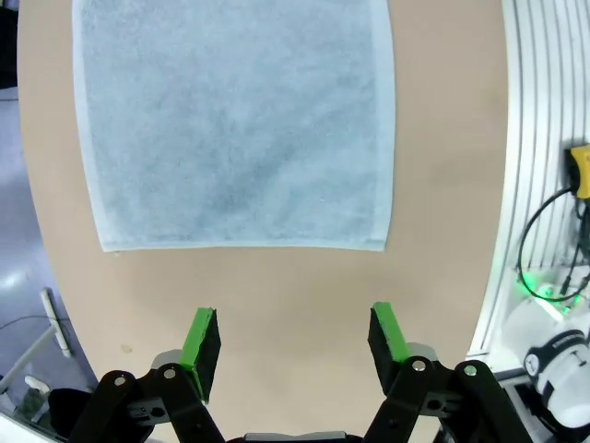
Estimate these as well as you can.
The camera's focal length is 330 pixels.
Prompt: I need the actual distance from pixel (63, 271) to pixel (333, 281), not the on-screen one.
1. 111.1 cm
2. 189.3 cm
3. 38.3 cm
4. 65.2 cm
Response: 3

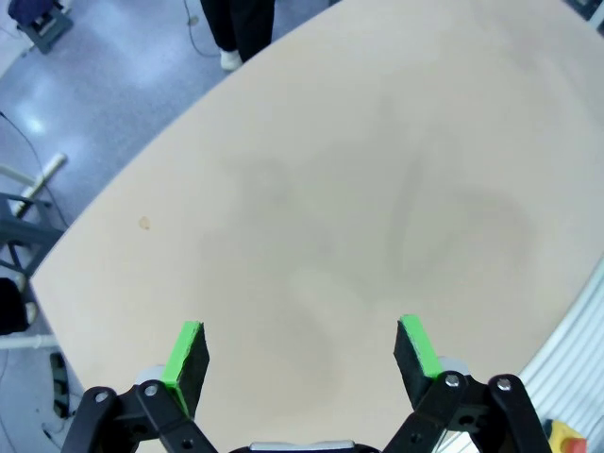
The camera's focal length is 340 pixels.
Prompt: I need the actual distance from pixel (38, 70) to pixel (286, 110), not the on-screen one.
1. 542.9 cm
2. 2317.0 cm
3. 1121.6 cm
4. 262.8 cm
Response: 4

